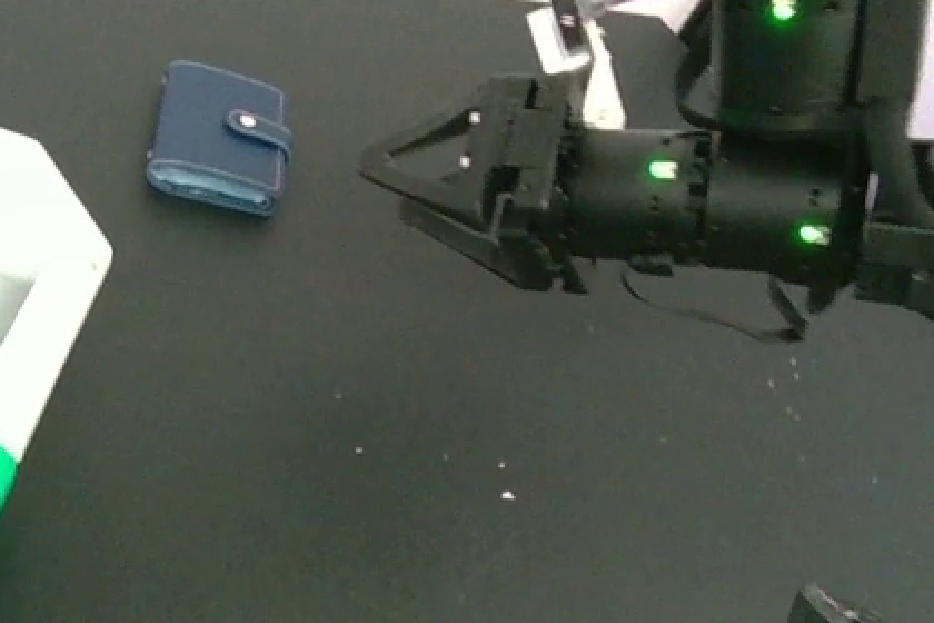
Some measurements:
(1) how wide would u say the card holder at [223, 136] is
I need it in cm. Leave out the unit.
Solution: 7.6
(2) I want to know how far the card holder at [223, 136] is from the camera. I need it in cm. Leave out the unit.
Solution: 50.6
